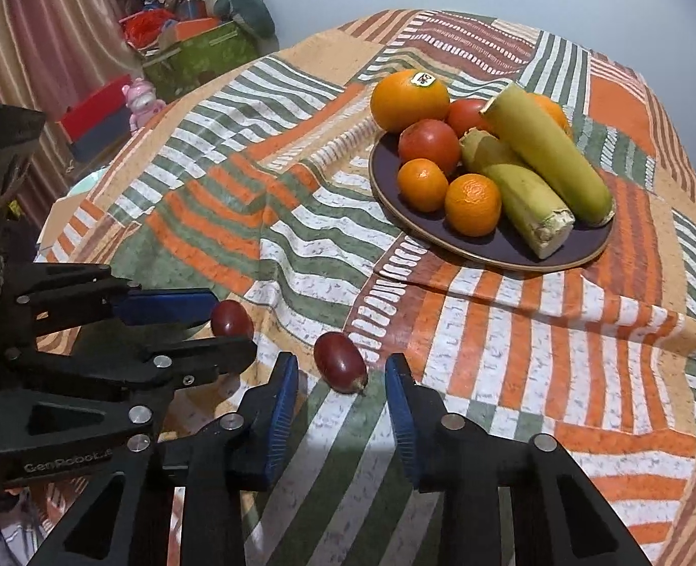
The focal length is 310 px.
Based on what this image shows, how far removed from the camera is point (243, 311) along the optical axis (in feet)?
0.490

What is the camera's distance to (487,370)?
0.129 metres

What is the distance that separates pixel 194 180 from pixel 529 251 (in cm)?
25.6

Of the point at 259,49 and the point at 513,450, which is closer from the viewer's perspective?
the point at 513,450

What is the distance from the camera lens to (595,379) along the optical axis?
0.115 meters

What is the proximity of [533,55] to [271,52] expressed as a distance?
1.436 metres

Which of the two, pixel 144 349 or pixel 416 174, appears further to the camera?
pixel 416 174

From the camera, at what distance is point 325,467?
0.105 m

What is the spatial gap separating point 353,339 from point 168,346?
0.082m

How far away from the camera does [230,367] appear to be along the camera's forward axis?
12.7 centimetres

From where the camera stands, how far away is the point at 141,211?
0.852ft

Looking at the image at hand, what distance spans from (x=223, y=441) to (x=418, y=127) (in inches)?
8.41

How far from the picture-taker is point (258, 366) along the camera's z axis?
13.3cm

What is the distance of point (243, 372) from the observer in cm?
13.7

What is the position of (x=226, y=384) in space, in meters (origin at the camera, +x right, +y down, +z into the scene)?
(-0.057, 0.048, 0.134)

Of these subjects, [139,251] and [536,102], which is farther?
[139,251]

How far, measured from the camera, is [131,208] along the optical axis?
0.259 meters

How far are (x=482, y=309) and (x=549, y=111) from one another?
0.530 ft

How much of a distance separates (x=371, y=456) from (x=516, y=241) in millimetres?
147

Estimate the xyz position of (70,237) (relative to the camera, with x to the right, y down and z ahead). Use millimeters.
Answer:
(-306, -52, 242)

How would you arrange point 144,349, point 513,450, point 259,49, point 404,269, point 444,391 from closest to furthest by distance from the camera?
point 513,450 < point 144,349 < point 444,391 < point 404,269 < point 259,49

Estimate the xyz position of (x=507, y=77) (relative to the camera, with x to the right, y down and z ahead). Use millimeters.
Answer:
(212, -270, 309)

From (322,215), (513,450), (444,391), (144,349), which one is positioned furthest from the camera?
(322,215)
